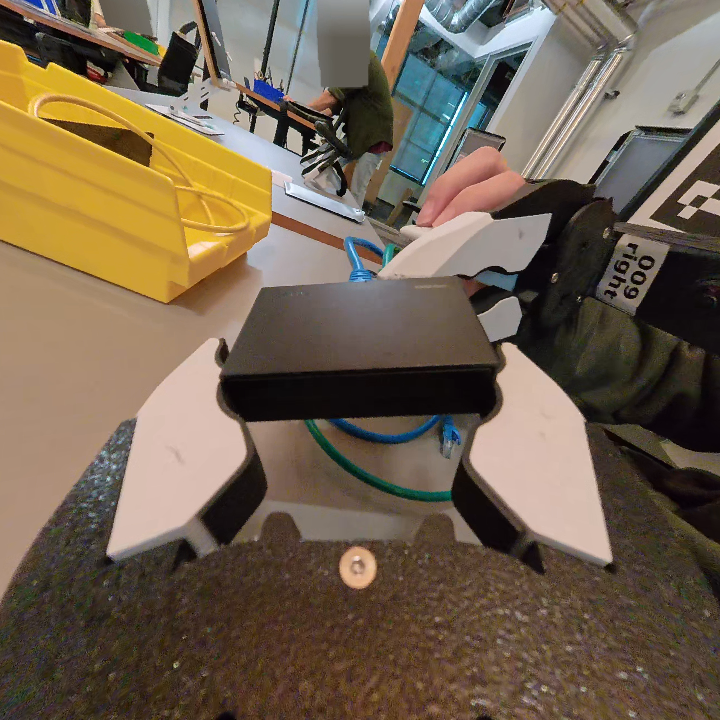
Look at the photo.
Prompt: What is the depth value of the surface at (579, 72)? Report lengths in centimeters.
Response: 310.5

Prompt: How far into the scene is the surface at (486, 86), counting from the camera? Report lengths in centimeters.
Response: 395.3

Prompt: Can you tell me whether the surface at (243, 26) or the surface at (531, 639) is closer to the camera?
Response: surface at (531, 639)

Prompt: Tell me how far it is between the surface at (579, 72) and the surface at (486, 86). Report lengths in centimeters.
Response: 120.8

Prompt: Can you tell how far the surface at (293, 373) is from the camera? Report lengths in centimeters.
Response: 8.9

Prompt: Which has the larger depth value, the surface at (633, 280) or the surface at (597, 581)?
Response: surface at (633, 280)

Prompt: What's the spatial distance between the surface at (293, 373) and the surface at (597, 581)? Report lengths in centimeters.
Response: 7.8

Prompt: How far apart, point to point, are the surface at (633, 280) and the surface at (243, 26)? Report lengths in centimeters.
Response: 711.7

